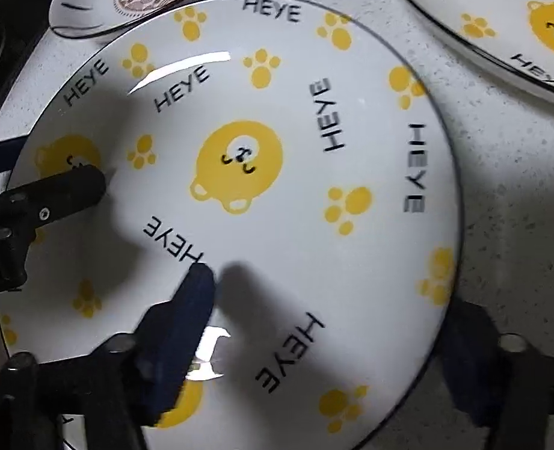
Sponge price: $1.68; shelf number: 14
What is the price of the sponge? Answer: $1.68
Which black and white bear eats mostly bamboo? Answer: The giant panda
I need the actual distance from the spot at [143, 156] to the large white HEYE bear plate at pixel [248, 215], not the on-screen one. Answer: About 6.0 cm.
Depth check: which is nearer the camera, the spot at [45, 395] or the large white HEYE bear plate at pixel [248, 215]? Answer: The spot at [45, 395].
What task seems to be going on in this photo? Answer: The gripper seems to be handling or reaching for a plate.
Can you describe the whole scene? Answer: A white plate decorated with yellow bear faces, yellow paw prints and the word HEYE fills most of the view. It sits on a grey speckled surface, with parts of other dishes showing along the top. Black gripper parts reach in from the left and the bottom.
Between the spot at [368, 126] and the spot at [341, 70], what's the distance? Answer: About 2.5 cm.
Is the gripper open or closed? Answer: It looks open.
